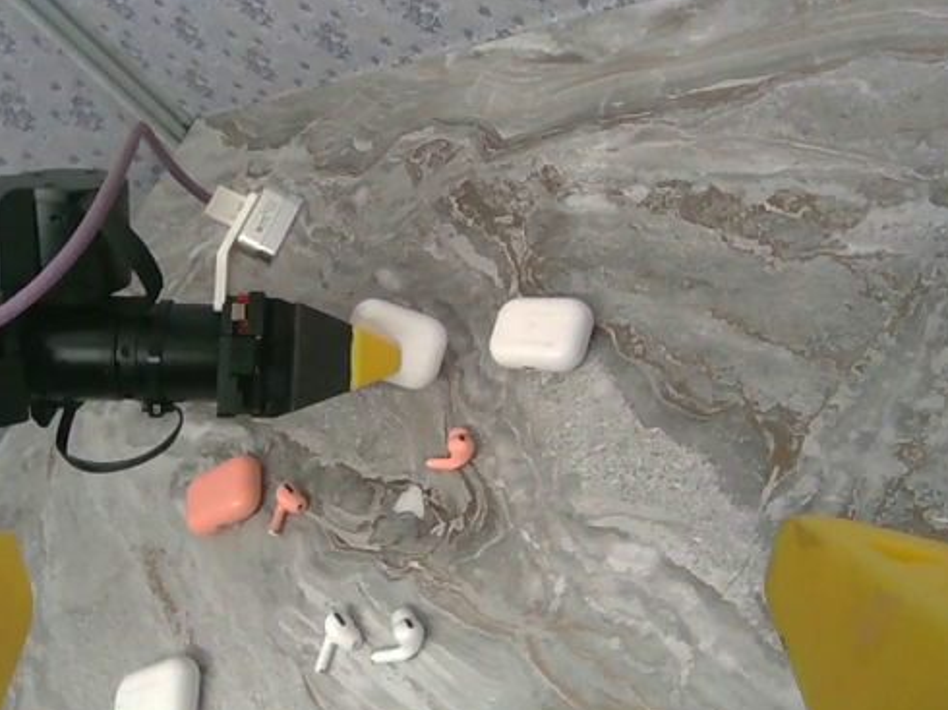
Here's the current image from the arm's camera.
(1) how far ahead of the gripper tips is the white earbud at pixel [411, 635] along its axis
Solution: approx. 7.5 in
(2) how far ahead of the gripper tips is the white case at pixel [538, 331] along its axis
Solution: approx. 11.9 in
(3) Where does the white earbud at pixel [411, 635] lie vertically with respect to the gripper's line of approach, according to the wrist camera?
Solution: down: 10.1 in
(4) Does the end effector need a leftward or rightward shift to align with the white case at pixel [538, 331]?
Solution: right
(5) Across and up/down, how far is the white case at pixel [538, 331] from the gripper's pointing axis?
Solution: right: 3.2 in, down: 5.8 in
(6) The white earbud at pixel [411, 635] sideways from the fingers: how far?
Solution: right: 0.3 in
